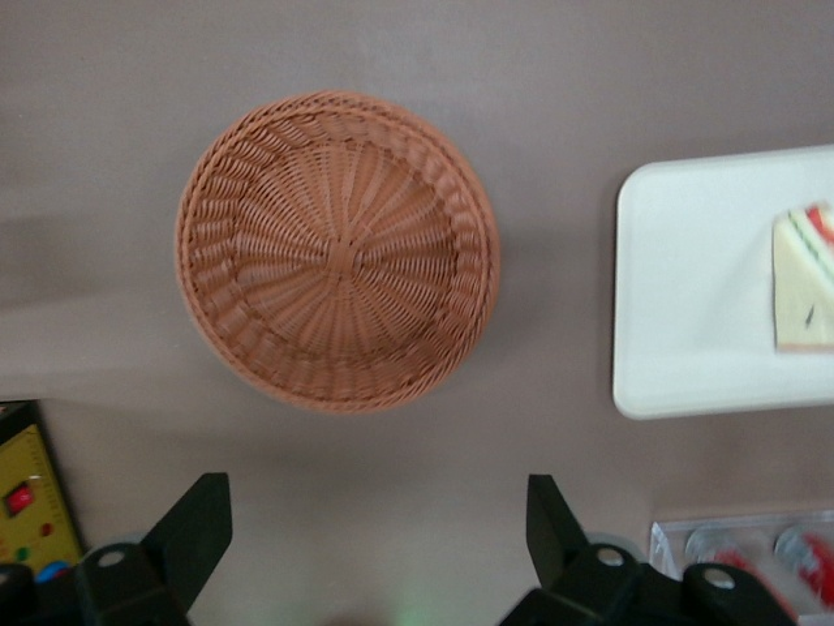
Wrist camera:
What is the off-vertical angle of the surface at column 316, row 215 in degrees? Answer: 88°
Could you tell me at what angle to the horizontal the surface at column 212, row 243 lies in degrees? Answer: 60°
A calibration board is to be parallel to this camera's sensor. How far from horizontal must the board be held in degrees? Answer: 18°
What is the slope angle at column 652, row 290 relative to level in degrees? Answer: 0°
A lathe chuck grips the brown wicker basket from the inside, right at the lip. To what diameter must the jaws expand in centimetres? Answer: 27.3 cm
